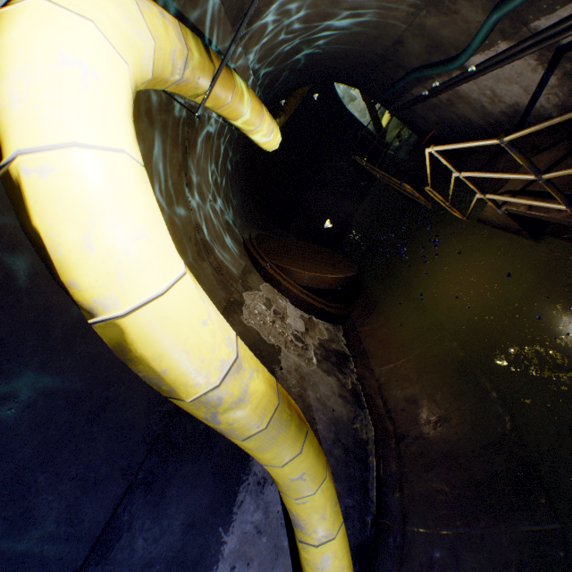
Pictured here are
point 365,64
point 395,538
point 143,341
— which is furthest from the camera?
point 365,64

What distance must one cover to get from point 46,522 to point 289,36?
6.00 m

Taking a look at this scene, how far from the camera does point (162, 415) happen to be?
8.02 ft

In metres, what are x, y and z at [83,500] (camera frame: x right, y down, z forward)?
(-1.42, 1.50, 2.00)

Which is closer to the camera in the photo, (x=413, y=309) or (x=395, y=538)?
(x=395, y=538)

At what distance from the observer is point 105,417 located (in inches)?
85.0

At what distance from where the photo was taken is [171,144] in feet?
10.3

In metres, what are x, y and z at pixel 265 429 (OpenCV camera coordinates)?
(-0.11, 0.79, 1.58)

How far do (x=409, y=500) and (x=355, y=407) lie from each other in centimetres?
116

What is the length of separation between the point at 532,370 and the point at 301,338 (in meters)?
2.91

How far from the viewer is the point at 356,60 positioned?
18.9 feet

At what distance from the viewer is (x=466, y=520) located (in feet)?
9.32

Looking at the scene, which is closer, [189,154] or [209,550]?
[209,550]

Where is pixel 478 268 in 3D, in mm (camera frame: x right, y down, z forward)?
(3259, -295, 4840)

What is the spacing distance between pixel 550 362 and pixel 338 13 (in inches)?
206

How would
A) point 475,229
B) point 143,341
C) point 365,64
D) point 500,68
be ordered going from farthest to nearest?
point 365,64, point 475,229, point 500,68, point 143,341

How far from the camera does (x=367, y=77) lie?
6.43 meters

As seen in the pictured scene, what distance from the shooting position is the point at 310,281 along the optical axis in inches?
220

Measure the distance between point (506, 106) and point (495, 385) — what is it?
4.15 m

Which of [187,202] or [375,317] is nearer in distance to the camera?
[187,202]

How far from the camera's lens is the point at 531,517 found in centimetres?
253

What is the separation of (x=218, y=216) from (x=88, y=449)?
386 cm

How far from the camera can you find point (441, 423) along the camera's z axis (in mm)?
3623
